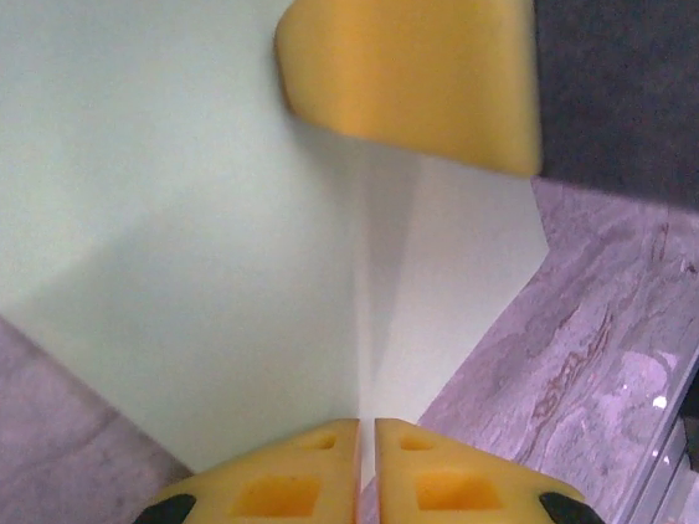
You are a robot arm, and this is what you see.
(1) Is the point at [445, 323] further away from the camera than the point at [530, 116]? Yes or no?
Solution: Yes
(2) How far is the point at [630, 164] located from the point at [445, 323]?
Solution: They're about 6.4 cm apart.
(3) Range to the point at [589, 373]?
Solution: Estimated at 15.9 cm.
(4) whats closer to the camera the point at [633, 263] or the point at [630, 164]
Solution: It looks like the point at [630, 164] is nearer.
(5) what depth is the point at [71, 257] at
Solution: Roughly 6.1 cm.
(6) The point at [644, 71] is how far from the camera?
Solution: Approximately 4.6 cm.
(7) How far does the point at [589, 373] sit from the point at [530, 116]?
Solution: approx 13.6 cm
